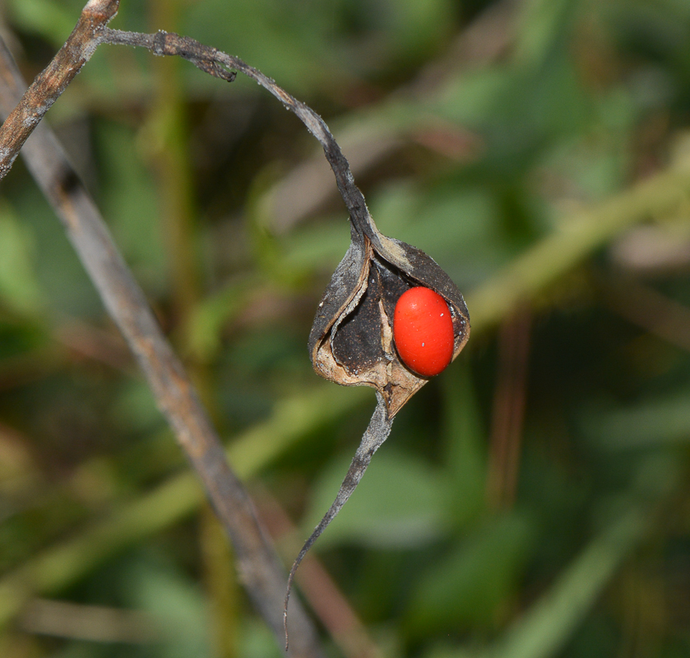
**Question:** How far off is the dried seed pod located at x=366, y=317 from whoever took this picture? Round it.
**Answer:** 13 cm

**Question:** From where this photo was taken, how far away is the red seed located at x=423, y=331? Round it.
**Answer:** 12 cm

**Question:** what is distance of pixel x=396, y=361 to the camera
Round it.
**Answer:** 13 cm

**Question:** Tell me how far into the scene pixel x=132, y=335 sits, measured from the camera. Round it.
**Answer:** 13 cm

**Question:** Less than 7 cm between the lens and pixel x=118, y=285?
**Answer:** no

